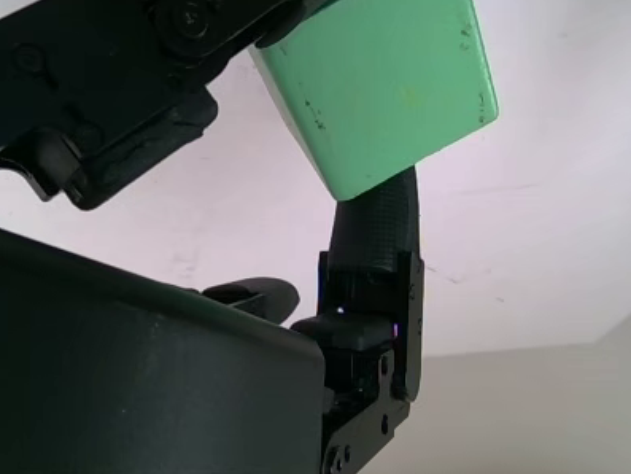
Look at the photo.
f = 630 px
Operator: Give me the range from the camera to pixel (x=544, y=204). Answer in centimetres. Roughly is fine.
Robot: 56 cm.
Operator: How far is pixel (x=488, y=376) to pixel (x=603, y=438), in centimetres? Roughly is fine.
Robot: 15 cm.
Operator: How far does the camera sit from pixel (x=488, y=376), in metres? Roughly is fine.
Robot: 0.80 m.
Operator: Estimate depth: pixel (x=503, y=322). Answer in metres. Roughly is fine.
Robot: 0.76 m.
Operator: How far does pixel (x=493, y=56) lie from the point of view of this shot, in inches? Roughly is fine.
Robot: 16 in.
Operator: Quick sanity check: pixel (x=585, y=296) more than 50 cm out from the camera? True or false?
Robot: True.
